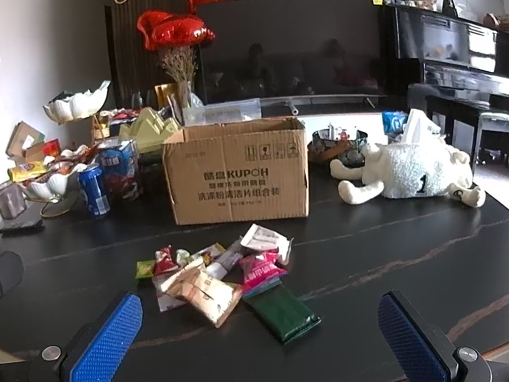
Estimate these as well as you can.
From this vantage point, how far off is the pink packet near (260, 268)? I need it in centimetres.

33.9 centimetres

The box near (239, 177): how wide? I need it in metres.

0.232 metres

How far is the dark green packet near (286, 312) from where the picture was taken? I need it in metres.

0.297 metres

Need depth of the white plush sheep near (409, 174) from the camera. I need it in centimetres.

49.3 centimetres

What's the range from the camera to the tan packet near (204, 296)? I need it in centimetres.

30.8 centimetres

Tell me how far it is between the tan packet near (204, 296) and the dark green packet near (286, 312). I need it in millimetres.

92 millimetres

